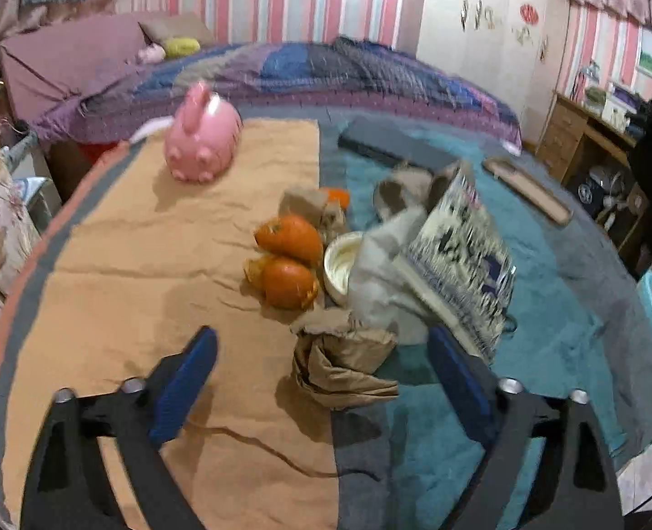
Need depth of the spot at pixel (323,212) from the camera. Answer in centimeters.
18.4 centimeters

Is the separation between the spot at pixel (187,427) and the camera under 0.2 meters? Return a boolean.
true

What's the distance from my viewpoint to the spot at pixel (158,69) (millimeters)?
803 millimeters

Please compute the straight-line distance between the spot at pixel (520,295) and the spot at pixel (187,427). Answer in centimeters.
24.8 centimeters

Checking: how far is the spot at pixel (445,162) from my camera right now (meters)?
0.307 meters

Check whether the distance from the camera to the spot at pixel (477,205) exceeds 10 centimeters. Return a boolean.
true

